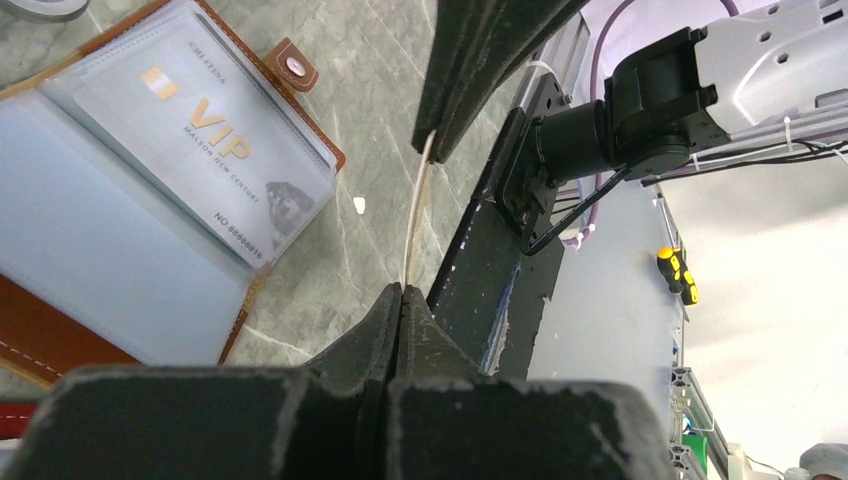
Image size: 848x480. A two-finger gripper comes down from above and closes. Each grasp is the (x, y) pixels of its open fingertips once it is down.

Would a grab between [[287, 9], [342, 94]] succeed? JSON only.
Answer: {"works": false, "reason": "misses"}

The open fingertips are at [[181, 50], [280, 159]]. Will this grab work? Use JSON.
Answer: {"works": false, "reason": "slips"}

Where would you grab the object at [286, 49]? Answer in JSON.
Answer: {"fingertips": [[235, 45], [308, 117]]}

